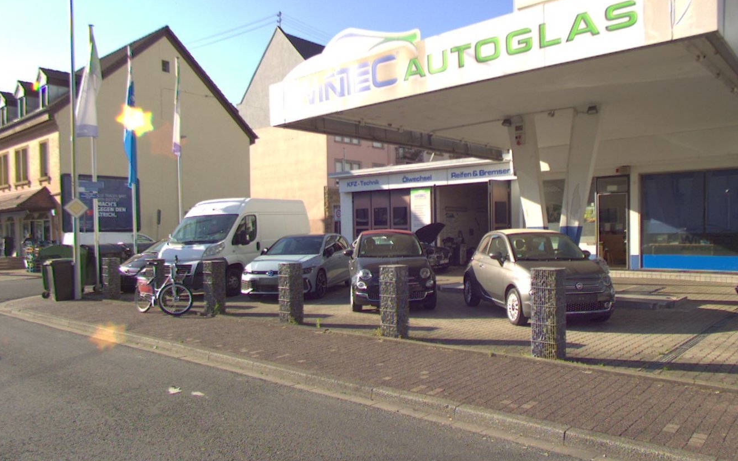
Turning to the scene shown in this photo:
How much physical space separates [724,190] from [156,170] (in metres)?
27.7

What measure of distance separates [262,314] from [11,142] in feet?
96.7

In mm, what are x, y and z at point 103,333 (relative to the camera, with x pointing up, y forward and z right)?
(-1732, 9795, -4532)

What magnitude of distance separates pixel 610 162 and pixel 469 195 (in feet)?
29.9

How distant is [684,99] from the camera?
1090cm

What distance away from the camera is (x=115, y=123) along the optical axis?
30.3 meters

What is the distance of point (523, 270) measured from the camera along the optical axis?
28.4ft

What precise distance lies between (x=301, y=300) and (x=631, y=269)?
36.9 ft

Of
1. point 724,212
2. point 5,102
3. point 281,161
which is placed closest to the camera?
point 724,212

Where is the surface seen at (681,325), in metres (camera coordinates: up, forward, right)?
(-1.41, 8.13, 4.73)

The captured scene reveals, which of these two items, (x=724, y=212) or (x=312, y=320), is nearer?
(x=312, y=320)

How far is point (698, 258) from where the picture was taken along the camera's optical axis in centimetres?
1495

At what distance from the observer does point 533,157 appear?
478 inches

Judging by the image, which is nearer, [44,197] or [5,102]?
[44,197]

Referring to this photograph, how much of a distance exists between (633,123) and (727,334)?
7430 mm

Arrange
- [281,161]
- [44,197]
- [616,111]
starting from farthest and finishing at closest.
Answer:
[281,161], [44,197], [616,111]

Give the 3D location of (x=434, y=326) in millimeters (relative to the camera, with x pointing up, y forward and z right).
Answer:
(-1485, 8769, 1055)

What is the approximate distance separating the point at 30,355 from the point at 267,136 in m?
39.1

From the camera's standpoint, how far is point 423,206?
72.9 ft

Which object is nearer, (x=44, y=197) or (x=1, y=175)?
(x=44, y=197)

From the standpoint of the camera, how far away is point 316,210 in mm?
42006

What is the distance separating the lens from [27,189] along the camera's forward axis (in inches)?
1232

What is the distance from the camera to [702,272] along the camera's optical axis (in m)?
14.8
